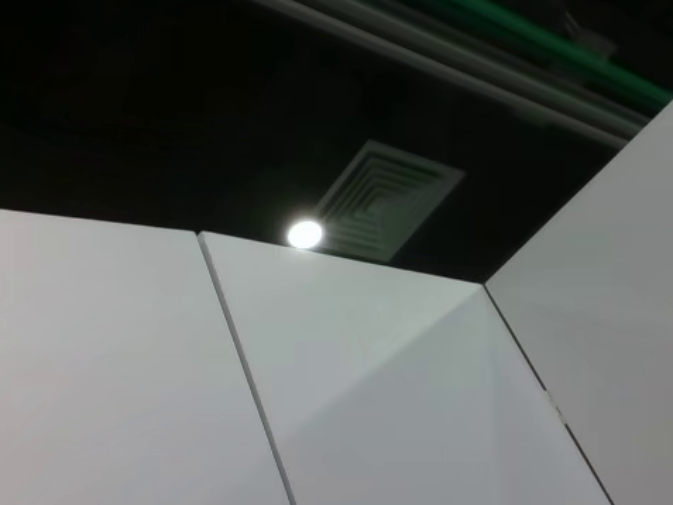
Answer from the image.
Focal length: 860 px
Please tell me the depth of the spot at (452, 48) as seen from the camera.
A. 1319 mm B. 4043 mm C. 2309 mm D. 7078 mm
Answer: C. 2309 mm
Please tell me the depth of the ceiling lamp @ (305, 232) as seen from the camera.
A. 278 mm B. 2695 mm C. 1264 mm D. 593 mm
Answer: B. 2695 mm
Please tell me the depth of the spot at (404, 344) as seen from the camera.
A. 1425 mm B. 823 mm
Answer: B. 823 mm
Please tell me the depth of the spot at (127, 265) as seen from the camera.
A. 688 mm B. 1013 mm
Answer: A. 688 mm
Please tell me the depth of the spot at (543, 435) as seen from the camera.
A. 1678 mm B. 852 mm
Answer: B. 852 mm
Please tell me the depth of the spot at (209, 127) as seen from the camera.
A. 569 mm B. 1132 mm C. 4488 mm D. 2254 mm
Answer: D. 2254 mm
